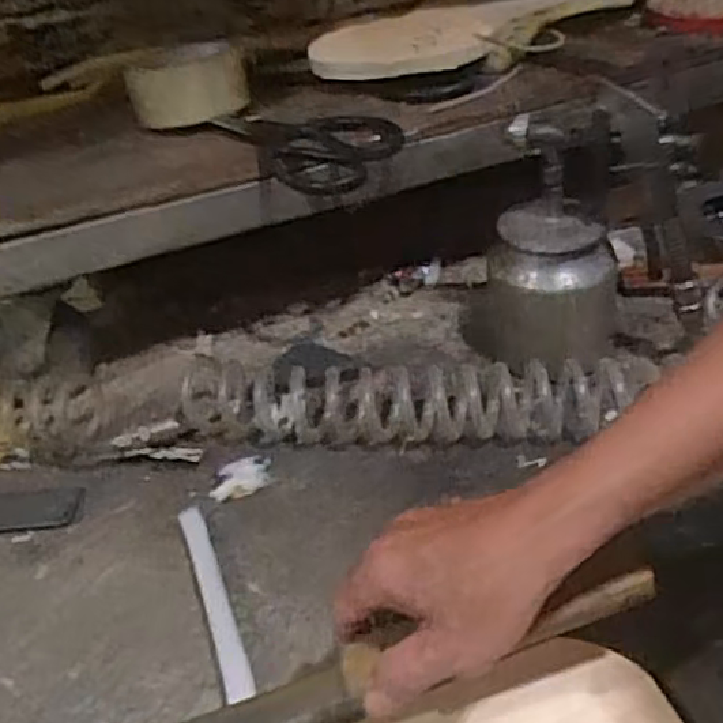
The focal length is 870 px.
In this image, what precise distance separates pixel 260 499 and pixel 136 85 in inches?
14.03

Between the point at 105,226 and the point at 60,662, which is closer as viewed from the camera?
the point at 60,662

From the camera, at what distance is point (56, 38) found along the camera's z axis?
2.492 ft

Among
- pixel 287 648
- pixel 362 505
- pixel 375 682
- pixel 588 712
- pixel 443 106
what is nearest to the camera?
pixel 375 682

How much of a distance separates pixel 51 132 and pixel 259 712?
1.975 feet

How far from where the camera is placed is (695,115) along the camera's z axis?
2.488ft

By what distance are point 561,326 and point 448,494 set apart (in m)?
0.168

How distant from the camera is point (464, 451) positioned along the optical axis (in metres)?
0.649

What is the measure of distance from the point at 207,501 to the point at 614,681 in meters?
0.310

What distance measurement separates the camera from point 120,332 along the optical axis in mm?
811

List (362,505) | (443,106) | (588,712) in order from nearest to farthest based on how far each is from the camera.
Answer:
1. (588,712)
2. (362,505)
3. (443,106)

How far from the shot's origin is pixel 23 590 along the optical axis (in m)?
0.606

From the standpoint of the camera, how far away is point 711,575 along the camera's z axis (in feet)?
1.754

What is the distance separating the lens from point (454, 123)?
2.267 ft

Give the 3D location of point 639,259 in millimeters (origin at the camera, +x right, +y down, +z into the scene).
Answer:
(265, -98, 814)

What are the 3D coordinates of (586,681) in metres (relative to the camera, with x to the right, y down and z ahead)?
(0.123, 0.175, 0.476)

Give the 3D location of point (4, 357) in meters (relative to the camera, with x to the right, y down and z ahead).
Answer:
(-0.290, -0.004, 0.720)

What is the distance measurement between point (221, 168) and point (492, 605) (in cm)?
42.8

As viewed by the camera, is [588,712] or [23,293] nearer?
[588,712]

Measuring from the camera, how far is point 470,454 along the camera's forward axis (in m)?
0.647

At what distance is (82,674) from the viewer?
54.9 cm

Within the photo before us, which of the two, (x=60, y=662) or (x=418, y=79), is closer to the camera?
(x=60, y=662)

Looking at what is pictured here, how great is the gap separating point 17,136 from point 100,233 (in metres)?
0.236
